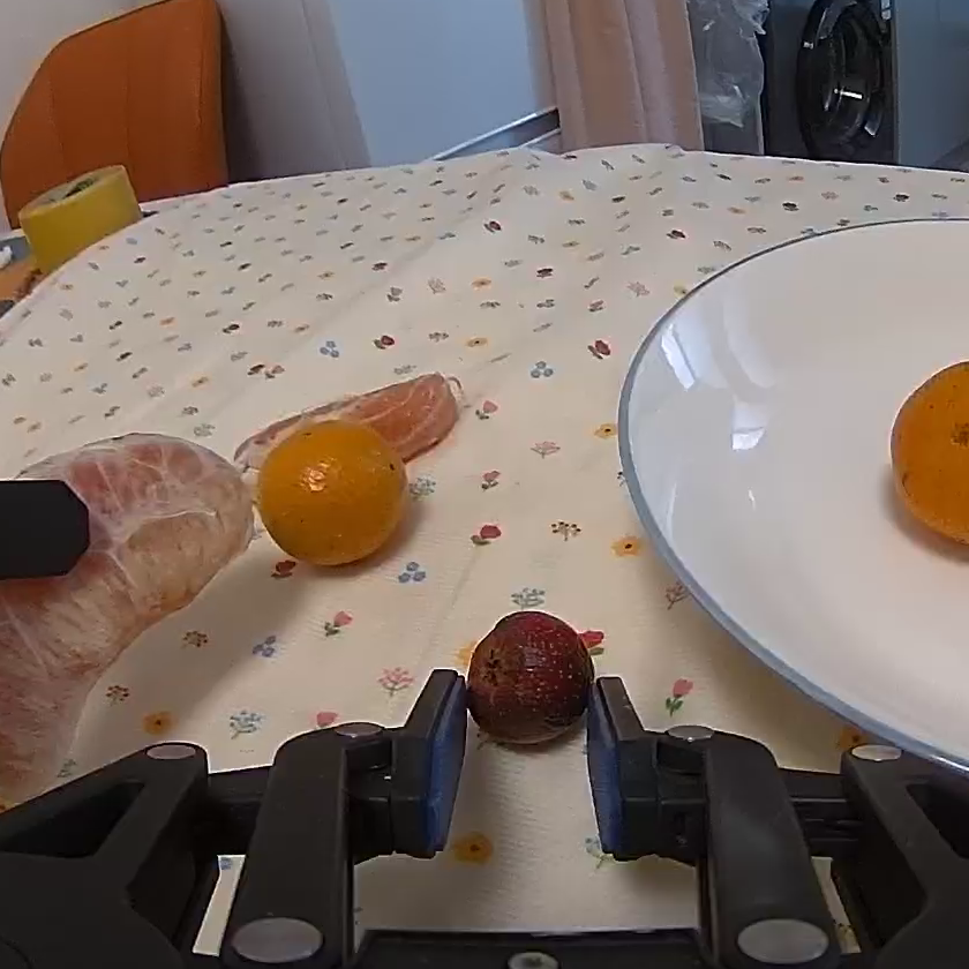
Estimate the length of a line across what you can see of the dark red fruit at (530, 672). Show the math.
Real size ~ 2.6 cm
Edge pixels: (530, 610), (530, 748)
Apparent size = 748 - 610 = 138 px
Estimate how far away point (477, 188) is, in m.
0.444
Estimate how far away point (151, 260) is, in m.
0.449
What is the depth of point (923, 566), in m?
0.181
